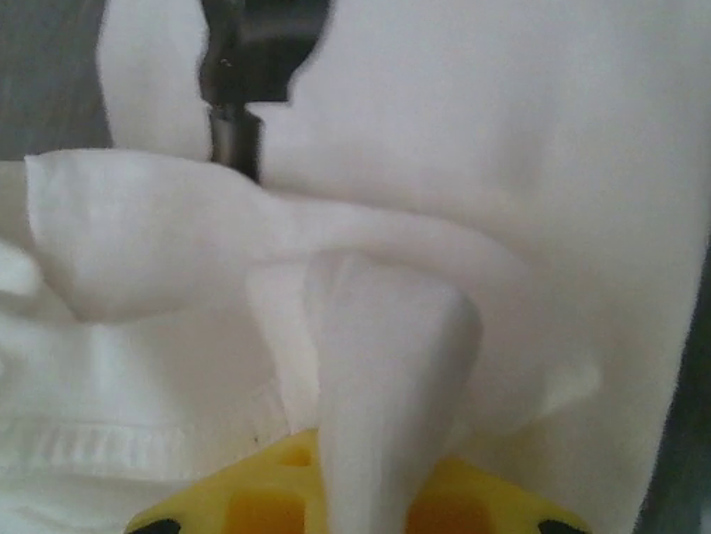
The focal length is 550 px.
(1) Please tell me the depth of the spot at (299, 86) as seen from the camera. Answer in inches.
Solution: 6.0 in
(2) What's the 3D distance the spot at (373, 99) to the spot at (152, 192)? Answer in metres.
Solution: 0.066 m
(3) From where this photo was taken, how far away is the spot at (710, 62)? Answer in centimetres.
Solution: 9.3 cm
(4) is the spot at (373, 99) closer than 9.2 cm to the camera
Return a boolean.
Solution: false
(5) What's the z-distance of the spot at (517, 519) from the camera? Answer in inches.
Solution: 2.6 in
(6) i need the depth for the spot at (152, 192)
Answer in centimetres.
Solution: 15.2 cm
